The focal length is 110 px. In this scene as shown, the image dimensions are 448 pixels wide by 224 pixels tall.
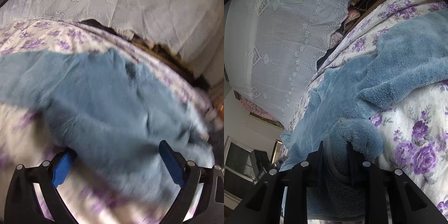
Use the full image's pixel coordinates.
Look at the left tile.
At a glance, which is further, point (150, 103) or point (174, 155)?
point (150, 103)

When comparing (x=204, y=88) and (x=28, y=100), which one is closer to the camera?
(x=28, y=100)

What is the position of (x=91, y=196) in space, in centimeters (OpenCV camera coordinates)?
(-2.5, 9.5, 9.0)

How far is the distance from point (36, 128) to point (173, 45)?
0.74 m

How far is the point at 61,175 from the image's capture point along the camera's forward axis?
0.07 meters

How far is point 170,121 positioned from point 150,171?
0.459 ft

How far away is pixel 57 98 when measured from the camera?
127mm

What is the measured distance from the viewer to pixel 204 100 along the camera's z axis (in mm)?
516

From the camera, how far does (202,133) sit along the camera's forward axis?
30.7 cm

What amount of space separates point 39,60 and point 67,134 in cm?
14.8

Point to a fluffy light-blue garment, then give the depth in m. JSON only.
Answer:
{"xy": [102, 96], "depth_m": 0.168}

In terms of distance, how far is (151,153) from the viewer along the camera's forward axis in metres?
0.13

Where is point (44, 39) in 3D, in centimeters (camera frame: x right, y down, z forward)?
(-19.3, -20.1, 19.8)

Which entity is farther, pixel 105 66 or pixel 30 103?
pixel 105 66

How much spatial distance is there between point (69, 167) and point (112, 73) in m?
0.19

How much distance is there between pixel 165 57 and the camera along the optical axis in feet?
1.93

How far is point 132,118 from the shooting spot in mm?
168

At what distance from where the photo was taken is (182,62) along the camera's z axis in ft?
2.00
